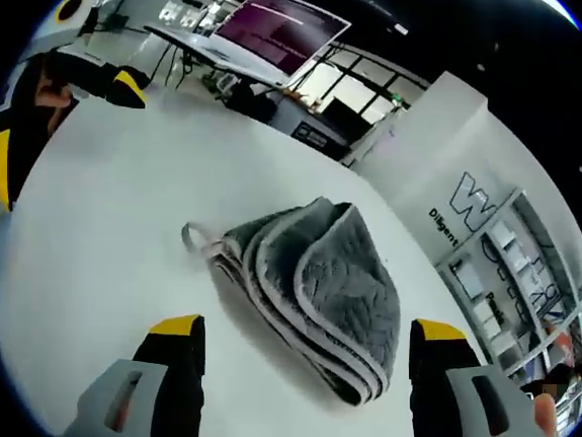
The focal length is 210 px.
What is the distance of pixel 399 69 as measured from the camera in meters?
2.853

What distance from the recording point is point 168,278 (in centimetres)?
13.7

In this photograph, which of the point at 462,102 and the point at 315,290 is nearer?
the point at 315,290

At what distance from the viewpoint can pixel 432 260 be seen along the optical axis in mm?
2160

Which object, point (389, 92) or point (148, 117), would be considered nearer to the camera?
point (148, 117)

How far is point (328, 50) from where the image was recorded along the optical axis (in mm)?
3908

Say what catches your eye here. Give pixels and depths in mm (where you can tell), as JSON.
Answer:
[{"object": "monitor", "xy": [280, 26]}, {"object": "towel", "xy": [321, 275], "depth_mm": 151}]

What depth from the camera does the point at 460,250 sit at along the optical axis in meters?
1.501

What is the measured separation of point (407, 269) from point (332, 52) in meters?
5.312

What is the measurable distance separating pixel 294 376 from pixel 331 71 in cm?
512.5

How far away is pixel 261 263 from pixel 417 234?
2700 millimetres

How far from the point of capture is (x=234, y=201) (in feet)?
0.835

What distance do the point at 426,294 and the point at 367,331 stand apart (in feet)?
1.583

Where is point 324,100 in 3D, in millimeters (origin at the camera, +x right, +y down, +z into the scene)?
(668, -2471, 3977)

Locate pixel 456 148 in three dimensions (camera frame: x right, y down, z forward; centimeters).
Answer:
(202.4, -88.7, 195.2)

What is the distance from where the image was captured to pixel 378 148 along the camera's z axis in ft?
8.236

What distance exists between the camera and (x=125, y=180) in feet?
0.527

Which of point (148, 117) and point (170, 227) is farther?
point (148, 117)
